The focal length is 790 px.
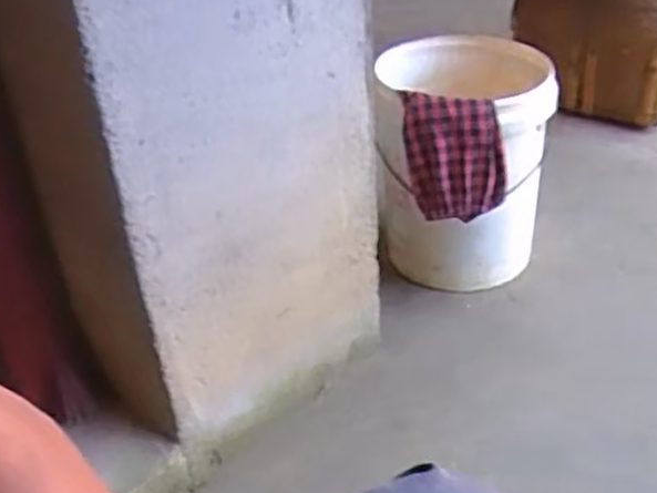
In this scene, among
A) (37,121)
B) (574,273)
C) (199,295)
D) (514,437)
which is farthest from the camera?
(574,273)

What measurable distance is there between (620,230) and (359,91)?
2.272 ft

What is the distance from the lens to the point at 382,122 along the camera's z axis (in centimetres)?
128.7

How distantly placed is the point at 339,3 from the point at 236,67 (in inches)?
7.06

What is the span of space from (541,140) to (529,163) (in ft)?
0.143

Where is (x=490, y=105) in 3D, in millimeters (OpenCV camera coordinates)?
(244, -212, 1173)

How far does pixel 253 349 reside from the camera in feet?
3.490

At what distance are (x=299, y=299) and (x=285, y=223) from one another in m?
0.124

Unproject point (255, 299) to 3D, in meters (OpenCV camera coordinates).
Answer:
(-0.089, 0.068, 1.035)

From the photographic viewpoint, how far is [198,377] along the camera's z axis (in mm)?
995

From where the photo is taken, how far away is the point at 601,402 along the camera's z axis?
1.119m

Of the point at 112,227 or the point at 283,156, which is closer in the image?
the point at 112,227

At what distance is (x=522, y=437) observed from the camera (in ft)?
3.616

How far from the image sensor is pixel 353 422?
1.163 metres

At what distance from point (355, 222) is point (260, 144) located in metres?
0.241

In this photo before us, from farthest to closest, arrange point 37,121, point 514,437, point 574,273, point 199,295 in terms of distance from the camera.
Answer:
point 574,273 → point 514,437 → point 199,295 → point 37,121

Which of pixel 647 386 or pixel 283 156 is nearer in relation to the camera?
pixel 283 156

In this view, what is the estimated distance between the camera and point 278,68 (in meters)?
0.923

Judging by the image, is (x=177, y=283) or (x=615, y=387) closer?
(x=177, y=283)

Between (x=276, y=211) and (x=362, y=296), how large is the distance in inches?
10.30

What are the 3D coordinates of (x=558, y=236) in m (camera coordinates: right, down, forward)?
(0.444, -0.019, 1.479)

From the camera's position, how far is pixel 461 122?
1.178 m

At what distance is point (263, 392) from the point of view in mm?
1105
